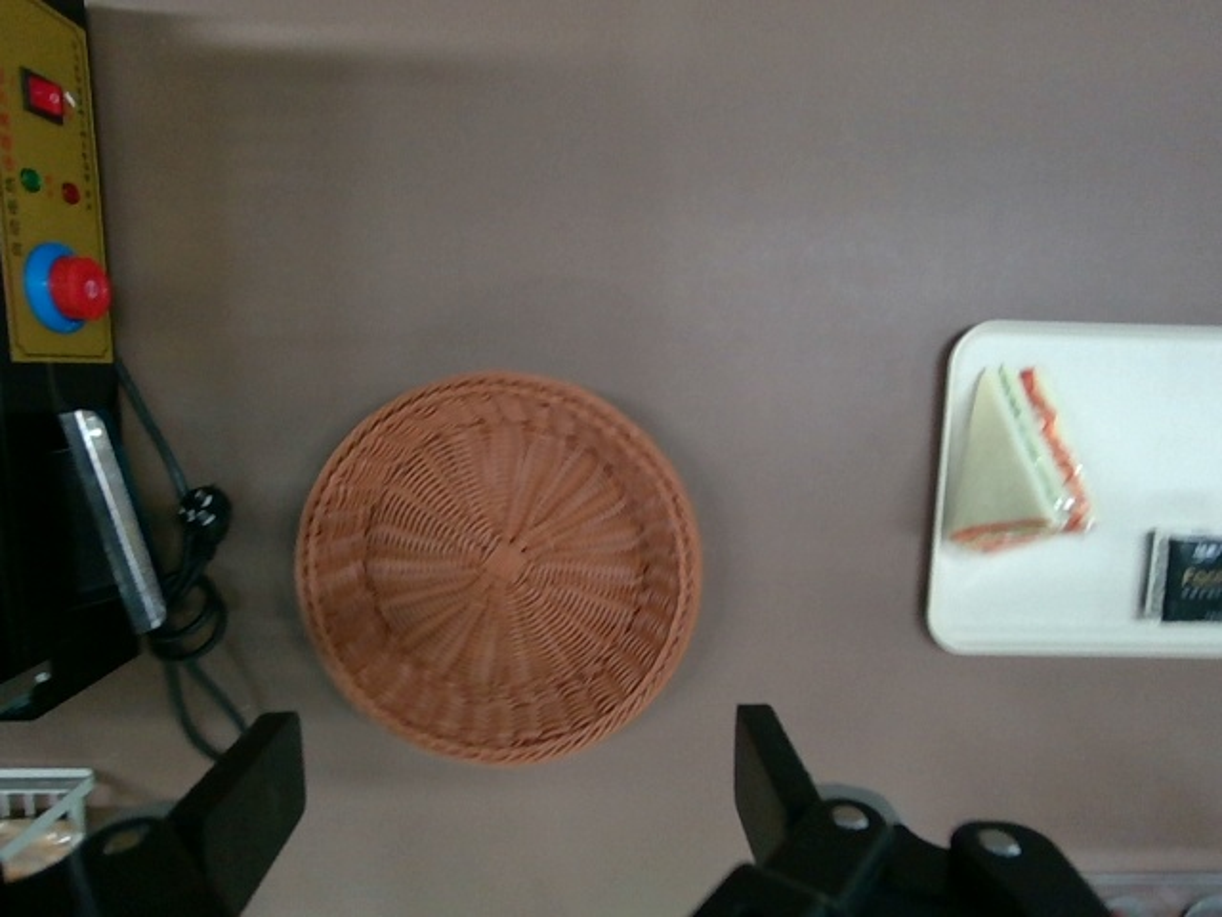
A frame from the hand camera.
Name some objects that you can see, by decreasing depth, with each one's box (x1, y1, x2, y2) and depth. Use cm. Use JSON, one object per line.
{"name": "white tray", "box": [928, 321, 1222, 657], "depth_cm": 58.9}
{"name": "round wicker basket", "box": [296, 373, 701, 764], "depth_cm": 57.9}
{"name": "wrapped sandwich", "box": [947, 365, 1092, 552], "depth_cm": 52.8}
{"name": "black yellow control box", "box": [0, 0, 136, 718], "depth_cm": 48.9}

